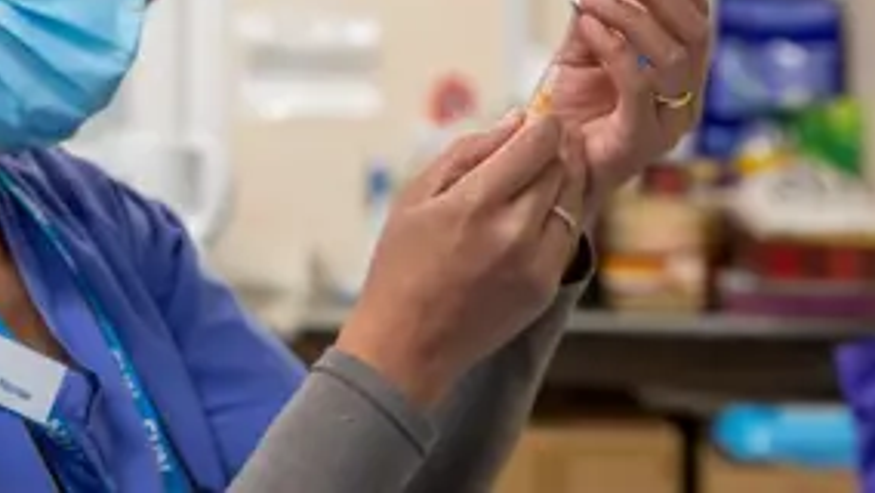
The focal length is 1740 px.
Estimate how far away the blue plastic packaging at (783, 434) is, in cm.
244.3
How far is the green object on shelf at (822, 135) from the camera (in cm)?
302.0
